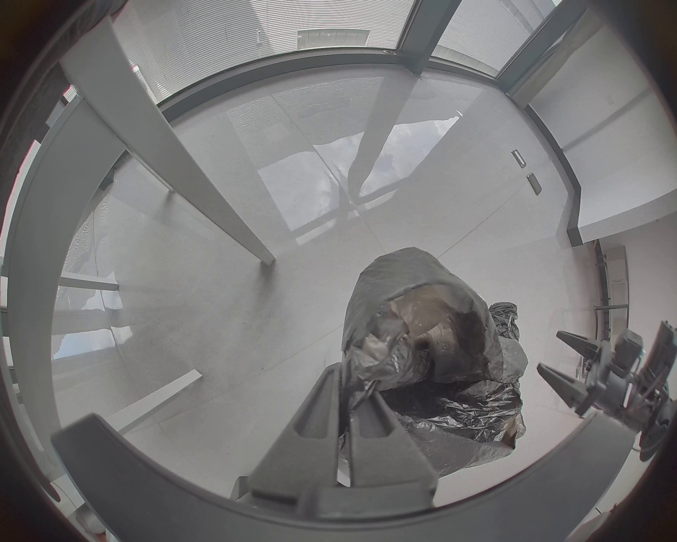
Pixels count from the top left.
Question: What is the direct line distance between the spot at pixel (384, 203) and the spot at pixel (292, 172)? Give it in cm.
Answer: 25.0 cm

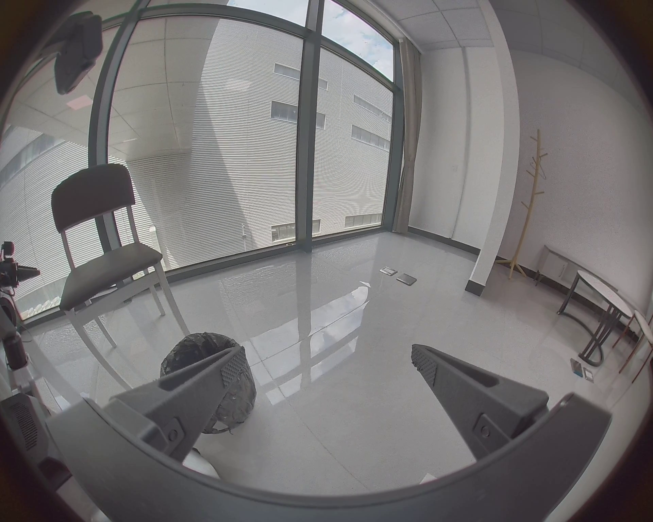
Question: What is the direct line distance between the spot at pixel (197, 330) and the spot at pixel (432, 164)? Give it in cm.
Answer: 297.2 cm

